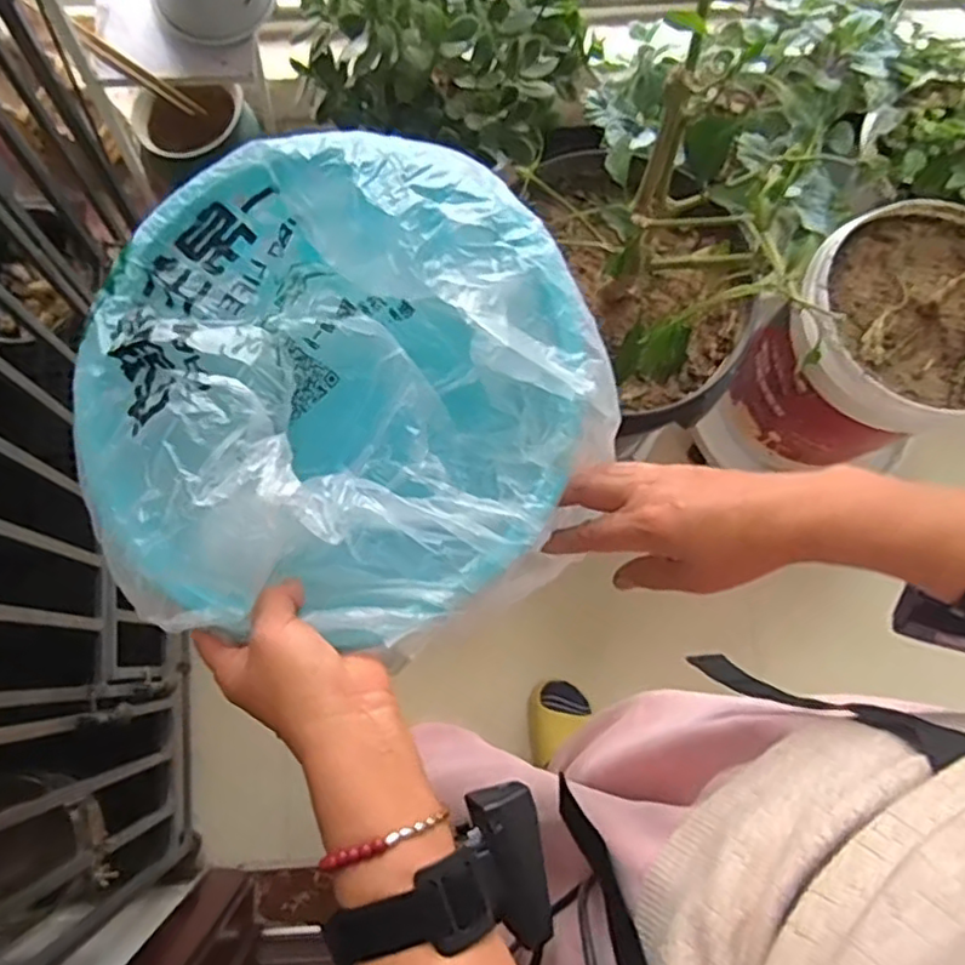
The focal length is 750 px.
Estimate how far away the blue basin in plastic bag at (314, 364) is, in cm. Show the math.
Opposite edges: (73, 398), (619, 398)
Actual size ≈ 31.2 cm
Apparent size = 619 − 73 = 546 px
Depth = focal length × actual size / apparent size = 750 × 31.2 / 546 = 42.9 cm
